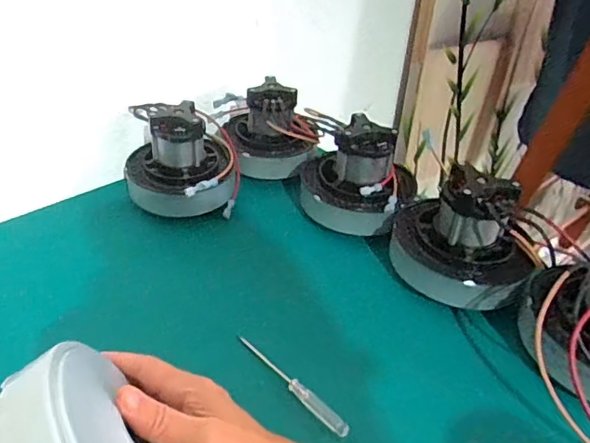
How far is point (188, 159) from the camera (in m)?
0.543
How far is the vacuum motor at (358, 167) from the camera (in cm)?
56.5
